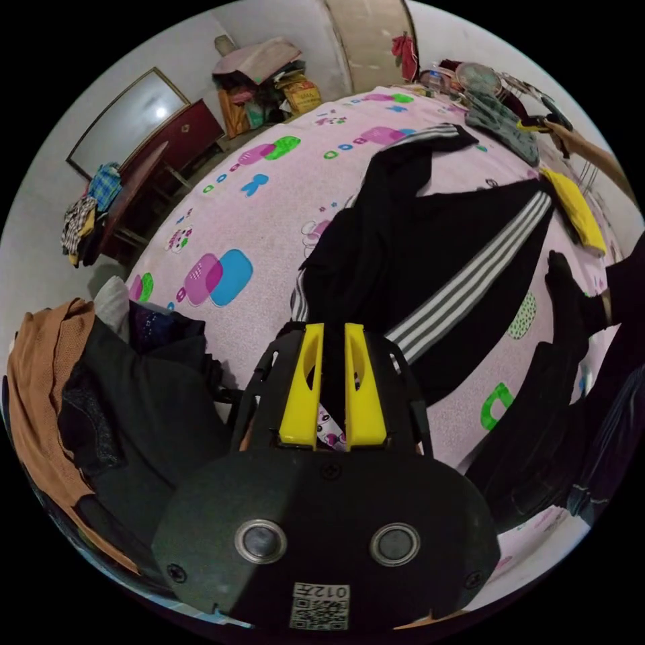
Operator: Kindly provide the distance between point (455, 443) and point (426, 253). Report lengths in centimeters. No need to be exact. Leave out the unit.
Robot: 31
Operator: In this image, which is closer: point (426, 253) or point (236, 252)?
Robot: point (426, 253)
Operator: Is the camera more than 10 cm away from point (154, 322)?
Robot: Yes.
Operator: Of point (455, 443) and point (256, 195), is the latter farther from the camera?
Robot: Yes.
Operator: Tell me if point (406, 181) is beyond 60 cm from the camera.
Robot: No.
Operator: distance camera point (463, 269)
Report lengths in centimeters. No need to be exact. Leave out the unit.
Robot: 25
